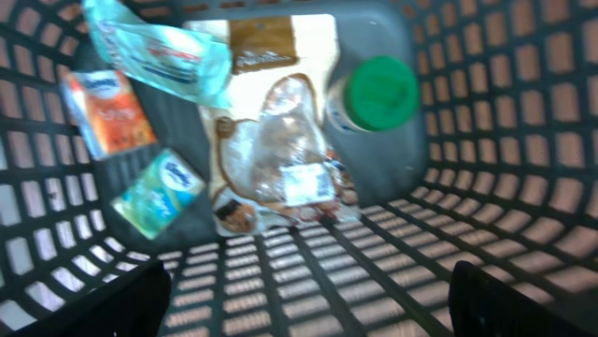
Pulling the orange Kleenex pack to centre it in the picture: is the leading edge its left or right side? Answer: right
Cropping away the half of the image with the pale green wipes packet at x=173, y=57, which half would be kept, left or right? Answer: right
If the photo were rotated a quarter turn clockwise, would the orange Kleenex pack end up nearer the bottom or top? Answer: top
